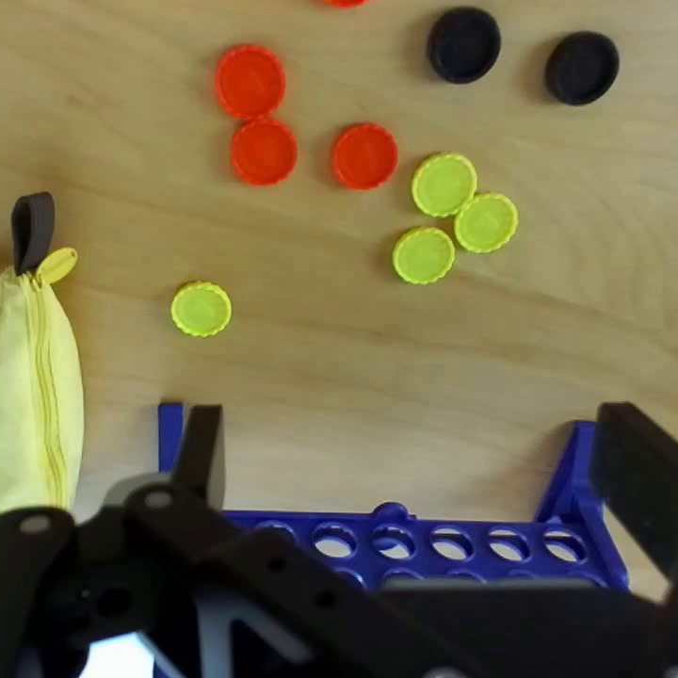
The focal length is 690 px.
The real-world width of the yellow disc at (443, 177) is close to 0.032 m.
The camera is separated from the yellow disc at (443, 177) by 0.337 m.
